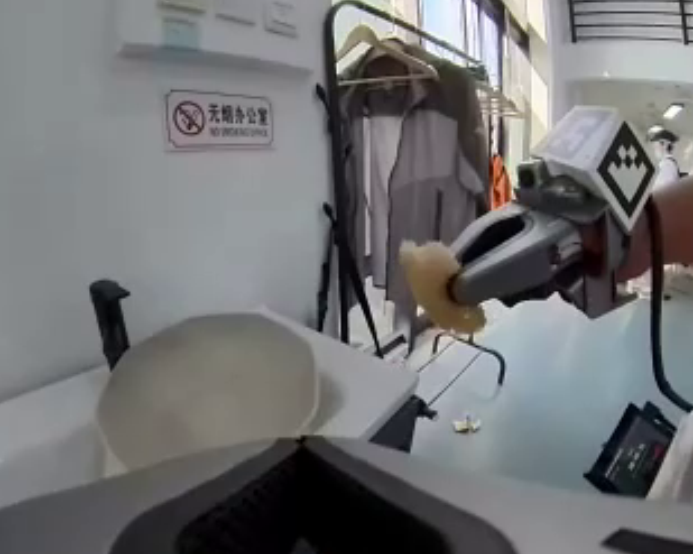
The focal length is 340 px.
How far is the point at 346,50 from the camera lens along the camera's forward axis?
786 mm

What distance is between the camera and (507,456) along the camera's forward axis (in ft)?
4.041

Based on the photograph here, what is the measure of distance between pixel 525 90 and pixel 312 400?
3901 mm

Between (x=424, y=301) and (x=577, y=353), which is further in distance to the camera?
(x=577, y=353)

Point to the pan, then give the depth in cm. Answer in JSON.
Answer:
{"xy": [211, 389], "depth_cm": 50.4}

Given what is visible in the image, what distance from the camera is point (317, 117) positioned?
762 mm

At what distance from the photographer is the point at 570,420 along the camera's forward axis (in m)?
1.422

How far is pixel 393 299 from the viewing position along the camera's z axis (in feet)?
3.493

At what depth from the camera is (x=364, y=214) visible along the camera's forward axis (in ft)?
3.300

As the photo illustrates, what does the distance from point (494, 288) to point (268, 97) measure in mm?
646

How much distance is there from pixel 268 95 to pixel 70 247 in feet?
1.656

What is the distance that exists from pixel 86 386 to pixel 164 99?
1.719 ft

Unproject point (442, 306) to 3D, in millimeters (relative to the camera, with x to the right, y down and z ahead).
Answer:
(73, 22, 254)

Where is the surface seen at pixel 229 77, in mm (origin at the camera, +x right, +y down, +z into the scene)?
(-227, -406, 591)

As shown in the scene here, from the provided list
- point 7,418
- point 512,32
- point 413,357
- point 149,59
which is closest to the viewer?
point 7,418

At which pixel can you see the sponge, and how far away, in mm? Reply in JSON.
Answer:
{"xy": [429, 285], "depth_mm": 250}

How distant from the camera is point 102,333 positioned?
0.433m

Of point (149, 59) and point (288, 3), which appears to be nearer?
point (149, 59)

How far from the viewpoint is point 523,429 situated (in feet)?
4.485
